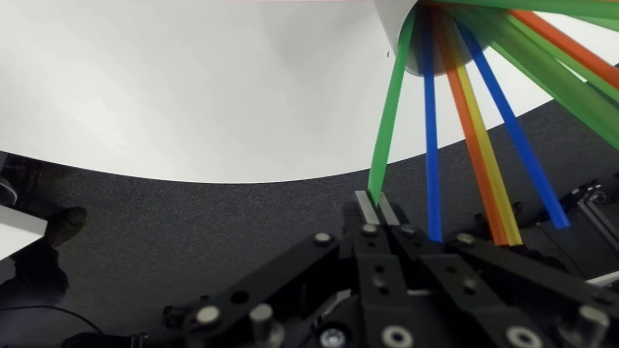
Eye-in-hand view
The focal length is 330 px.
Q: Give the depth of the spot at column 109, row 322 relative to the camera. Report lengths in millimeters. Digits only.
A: 2885
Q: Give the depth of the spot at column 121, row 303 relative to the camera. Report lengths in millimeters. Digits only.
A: 2637
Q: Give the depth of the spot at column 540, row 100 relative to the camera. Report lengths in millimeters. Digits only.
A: 510
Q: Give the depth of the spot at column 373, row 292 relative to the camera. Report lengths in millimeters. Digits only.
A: 86
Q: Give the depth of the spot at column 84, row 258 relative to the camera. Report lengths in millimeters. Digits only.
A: 1992
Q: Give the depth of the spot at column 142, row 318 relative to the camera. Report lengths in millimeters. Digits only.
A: 2997
